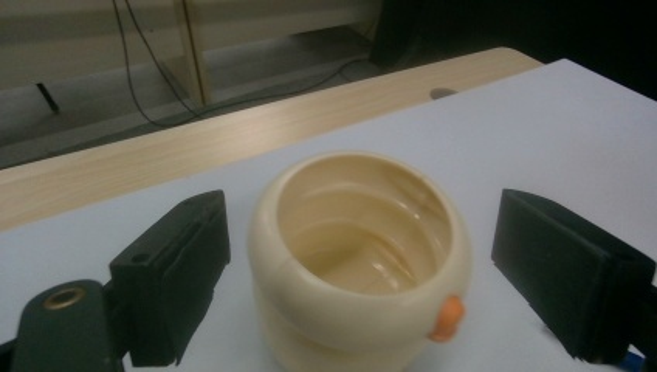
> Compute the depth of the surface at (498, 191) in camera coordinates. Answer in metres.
0.312 m
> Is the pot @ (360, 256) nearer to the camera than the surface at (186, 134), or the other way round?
the pot @ (360, 256)
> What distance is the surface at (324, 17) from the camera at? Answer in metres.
1.424 m
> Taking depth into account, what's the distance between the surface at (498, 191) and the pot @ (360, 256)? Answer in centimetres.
17.8 cm
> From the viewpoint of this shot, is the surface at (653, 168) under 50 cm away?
yes
